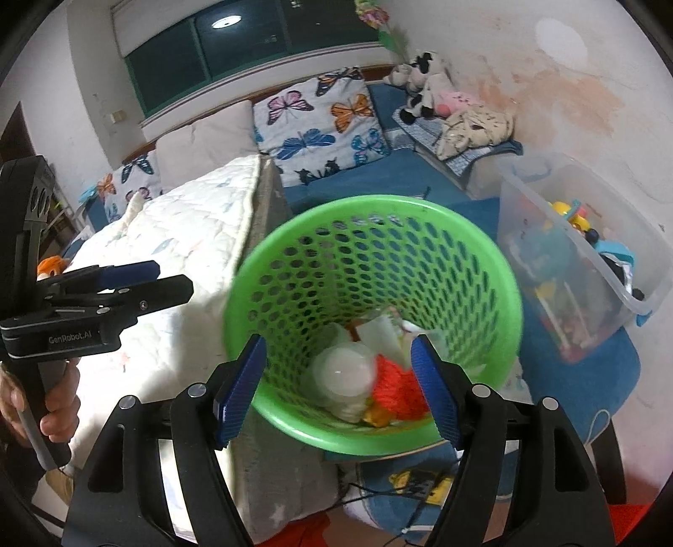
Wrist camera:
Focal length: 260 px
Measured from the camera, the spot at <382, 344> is 35.4 cm away.
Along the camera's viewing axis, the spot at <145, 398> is 17.4 cm out.
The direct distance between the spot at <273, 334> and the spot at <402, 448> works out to 18.7 cm.
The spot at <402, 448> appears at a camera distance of 13.1 cm.
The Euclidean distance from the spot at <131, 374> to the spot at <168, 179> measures 123.7 cm.
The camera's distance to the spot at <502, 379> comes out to 14.5 cm.
